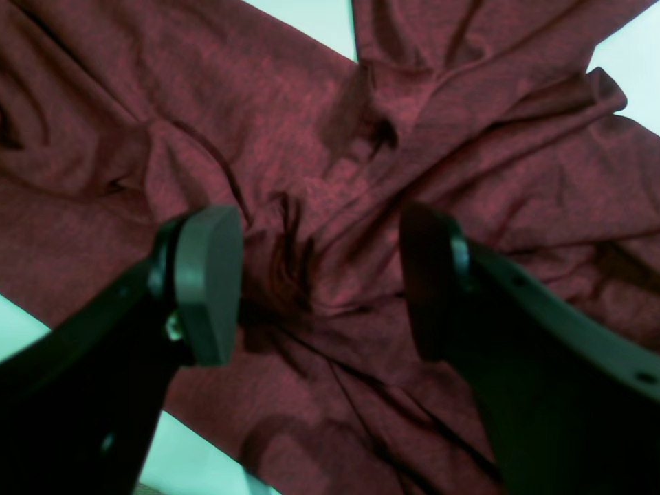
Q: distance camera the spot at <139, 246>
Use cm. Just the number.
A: 18.3
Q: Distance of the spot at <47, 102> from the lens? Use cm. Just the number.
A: 17.6
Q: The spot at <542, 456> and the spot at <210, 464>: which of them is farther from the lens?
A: spot at <210, 464>
